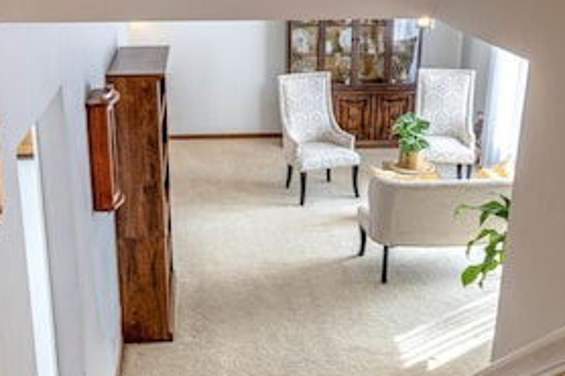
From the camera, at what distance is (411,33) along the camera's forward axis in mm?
8307

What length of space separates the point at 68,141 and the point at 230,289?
2745 mm

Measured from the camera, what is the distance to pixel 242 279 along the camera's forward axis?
599cm

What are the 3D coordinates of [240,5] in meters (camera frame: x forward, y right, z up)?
(2.06, -0.11, 0.48)

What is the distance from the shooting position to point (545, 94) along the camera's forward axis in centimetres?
145

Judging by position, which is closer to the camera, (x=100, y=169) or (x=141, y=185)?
(x=100, y=169)

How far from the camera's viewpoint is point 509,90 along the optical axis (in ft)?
23.8

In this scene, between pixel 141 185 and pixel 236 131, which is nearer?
pixel 141 185

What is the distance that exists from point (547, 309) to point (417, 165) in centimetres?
529

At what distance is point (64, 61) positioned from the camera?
3077 millimetres

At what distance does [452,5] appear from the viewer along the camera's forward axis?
77.2 inches

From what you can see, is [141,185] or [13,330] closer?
[13,330]

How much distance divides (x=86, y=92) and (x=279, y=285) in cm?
259

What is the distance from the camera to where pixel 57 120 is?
3.17 m

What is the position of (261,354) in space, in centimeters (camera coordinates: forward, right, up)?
(506, -14, -104)

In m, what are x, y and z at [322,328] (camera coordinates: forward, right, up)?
(5.36, 0.26, -0.92)

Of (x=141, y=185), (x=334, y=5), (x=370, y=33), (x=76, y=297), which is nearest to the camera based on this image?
(x=334, y=5)

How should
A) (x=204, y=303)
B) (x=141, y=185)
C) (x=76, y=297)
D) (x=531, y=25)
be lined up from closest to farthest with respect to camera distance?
(x=531, y=25) → (x=76, y=297) → (x=141, y=185) → (x=204, y=303)

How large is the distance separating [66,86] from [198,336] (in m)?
2.51

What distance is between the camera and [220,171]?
815 cm

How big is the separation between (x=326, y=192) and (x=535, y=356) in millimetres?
6430

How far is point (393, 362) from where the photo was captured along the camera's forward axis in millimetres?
5002

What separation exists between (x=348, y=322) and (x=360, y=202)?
2.11 m
